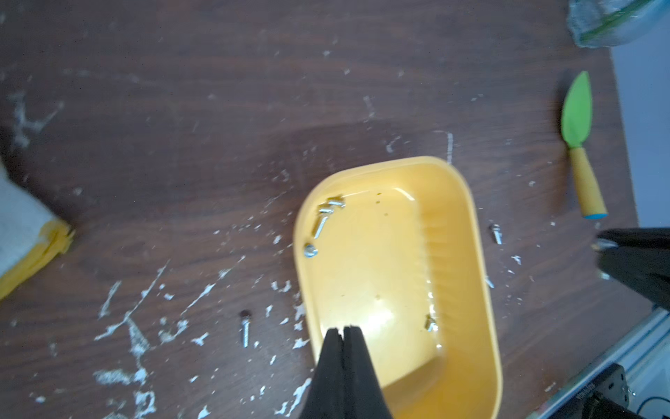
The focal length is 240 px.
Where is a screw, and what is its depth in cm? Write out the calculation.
Location: (245, 315)
Edges: (244, 310), (248, 344)
Apparent span = sqrt((248 - 244)**2 + (344 - 310)**2) = 34 px
Physical span ~ 2.8 cm
Distance from the camera = focal length * physical span / apparent span = 240 * 2.8 / 34 = 19.8 cm
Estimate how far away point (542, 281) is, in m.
0.343
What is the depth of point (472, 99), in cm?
30.7
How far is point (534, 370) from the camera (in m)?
0.332
